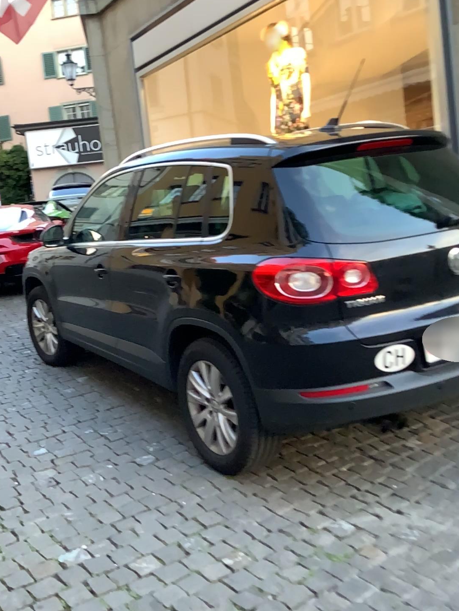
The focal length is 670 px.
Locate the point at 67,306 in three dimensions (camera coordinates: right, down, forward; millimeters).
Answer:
(-1171, 5, 4829)

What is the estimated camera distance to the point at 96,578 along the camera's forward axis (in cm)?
251

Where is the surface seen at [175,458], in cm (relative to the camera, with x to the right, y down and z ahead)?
(-28, 80, 356)

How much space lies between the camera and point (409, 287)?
116 inches

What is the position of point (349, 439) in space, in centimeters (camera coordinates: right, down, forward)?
(63, 70, 362)

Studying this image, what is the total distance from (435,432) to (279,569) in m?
1.49

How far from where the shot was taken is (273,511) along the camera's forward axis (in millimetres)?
2937

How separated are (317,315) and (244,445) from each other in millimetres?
782

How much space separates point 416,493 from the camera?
9.98 ft

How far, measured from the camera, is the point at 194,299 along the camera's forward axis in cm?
332

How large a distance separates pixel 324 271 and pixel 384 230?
32 cm

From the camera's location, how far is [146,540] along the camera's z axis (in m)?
2.76

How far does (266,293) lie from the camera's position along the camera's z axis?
9.44 feet

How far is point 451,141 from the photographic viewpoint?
4303 millimetres

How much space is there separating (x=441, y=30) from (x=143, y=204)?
2155 mm

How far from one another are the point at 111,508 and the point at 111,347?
5.01 ft

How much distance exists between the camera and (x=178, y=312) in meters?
3.47

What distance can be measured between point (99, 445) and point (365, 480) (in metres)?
1.48

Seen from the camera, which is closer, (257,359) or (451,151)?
(257,359)
